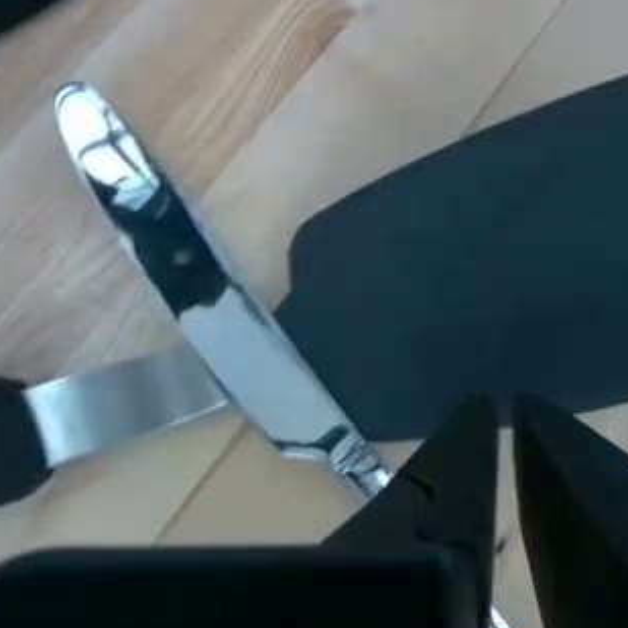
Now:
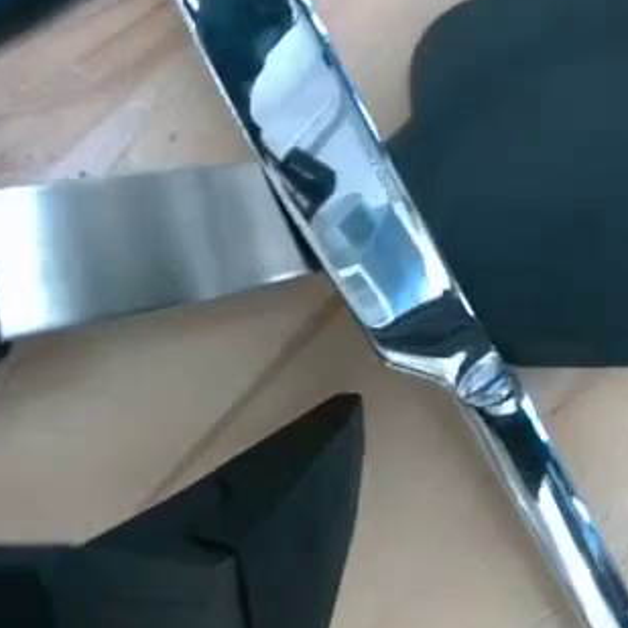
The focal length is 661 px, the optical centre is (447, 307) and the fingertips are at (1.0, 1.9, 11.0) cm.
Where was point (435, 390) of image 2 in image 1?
[316, 466]
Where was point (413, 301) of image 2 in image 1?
[300, 412]
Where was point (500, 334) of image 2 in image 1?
[366, 425]
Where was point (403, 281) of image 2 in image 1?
[292, 400]
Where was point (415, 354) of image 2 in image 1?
[302, 445]
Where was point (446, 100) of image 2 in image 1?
[313, 276]
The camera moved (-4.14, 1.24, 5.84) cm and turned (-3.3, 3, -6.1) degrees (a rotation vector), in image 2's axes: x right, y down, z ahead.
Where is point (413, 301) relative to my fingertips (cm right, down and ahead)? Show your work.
Same point in image 1: (300, 412)
Lens distortion: small
Without the rotation = (300, 412) rotated by (3.3, -3, 6.1) degrees = (256, 356)
Disparity in x = 256 - 413 = -157 px
Pixels from centre = 256 - 447 = -191 px
Depth = (focal length * move right - pixels from centre * move ahead) / disparity = (661 * (-4.14) - (-191) * 5.84) / (-157) = (-2736.54 - (-1115.44)) / (-157) = -1621.1 / (-157) = 10.3 cm
Right of the camera = (x - centre x) * depth / focal length = (413 - 447) * 10.3 / 661 = -0.5 cm
Down from the camera = (y - centre y) * depth / focal length = (301 - 307) * 10.3 / 661 = -0.1 cm
Offset = (right, down, depth) - fingertips = (-0.5, -0.1, 10.3) - (1.0, 1.9, 11.0) = (-1.5, -2.0, -0.7) cm
Would closing now pinch that exact spot? no
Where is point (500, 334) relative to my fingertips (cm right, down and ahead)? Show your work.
Same point in image 1: (366, 425)
Lens distortion: small
Without the rotation = (366, 425) rotated by (3.3, -3, 6.1) degrees = (321, 376)
Disparity in x = 321 - 500 = -179 px
Pixels from centre = 321 - 447 = -126 px
Depth = (focal length * move right - pixels from centre * move ahead) / disparity = (661 * (-4.14) - (-126) * 5.84) / (-179) = (-2736.54 - (-735.84)) / (-179) = -2000.7 / (-179) = 11.2 cm
Right of the camera = (x - centre x) * depth / focal length = (500 - 447) * 11.2 / 661 = 0.9 cm
Down from the camera = (y - centre y) * depth / focal length = (334 - 307) * 11.2 / 661 = 0.5 cm
Offset = (right, down, depth) - fingertips = (0.9, 0.5, 11.2) - (1.0, 1.9, 11.0) = (-0.1, -1.4, 0.2) cm
Would closing now pinch that exact spot? maybe
